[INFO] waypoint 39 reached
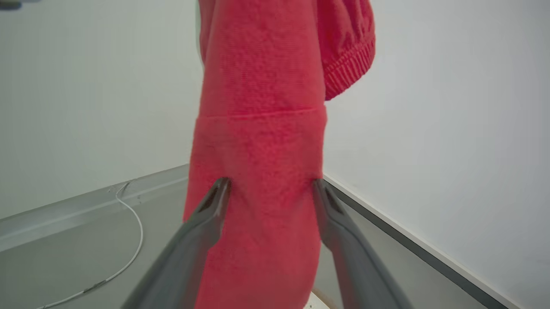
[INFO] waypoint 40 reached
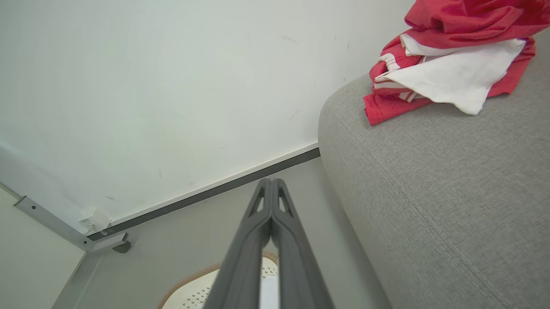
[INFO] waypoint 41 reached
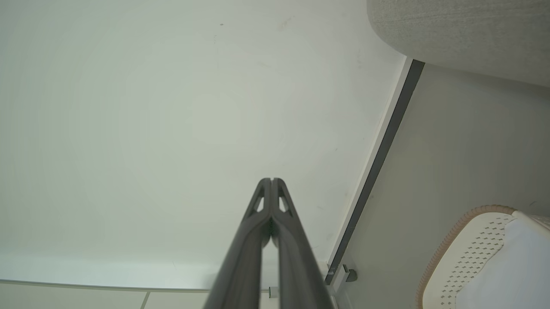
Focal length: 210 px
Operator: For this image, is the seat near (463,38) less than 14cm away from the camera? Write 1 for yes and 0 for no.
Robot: 0
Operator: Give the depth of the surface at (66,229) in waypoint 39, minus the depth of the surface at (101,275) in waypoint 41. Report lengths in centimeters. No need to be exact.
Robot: -56
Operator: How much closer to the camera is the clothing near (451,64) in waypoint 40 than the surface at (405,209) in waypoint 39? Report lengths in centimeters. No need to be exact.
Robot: 32
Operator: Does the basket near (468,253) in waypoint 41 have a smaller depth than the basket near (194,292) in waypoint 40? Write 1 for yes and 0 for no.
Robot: 1
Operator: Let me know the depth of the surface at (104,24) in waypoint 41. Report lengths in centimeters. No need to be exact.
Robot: 51
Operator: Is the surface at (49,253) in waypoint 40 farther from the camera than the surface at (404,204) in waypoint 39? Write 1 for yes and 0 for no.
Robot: 1
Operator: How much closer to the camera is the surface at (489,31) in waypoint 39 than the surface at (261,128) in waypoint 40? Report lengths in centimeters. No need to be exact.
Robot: 41
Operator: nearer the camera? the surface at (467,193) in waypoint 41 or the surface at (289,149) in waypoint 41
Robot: surface at (467,193) in waypoint 41
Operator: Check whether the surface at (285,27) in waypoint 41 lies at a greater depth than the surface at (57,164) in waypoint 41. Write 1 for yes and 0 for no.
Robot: 0
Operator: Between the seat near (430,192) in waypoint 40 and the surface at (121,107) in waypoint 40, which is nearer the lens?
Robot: seat near (430,192) in waypoint 40
